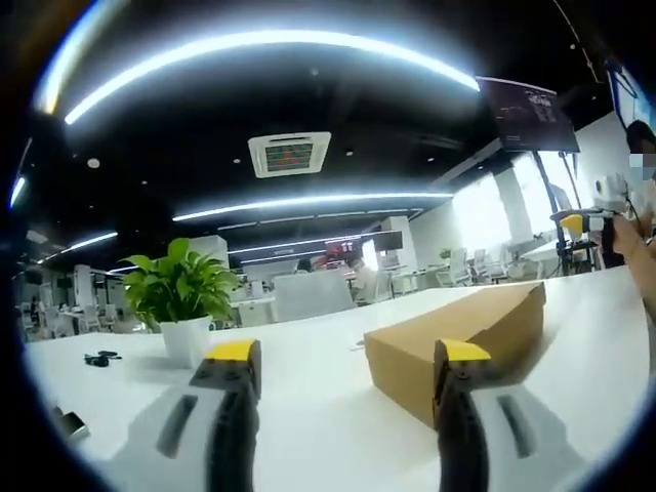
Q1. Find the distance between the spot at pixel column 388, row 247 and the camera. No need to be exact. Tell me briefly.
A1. Approximately 13 feet.

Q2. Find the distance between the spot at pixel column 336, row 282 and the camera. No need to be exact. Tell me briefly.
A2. Approximately 4 feet.

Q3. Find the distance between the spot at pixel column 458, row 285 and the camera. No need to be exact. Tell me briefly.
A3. Approximately 11 feet.

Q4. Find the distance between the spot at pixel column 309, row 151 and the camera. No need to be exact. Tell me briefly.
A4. Approximately 8 feet.

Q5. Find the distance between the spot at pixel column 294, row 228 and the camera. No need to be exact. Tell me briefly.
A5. Approximately 18 feet.

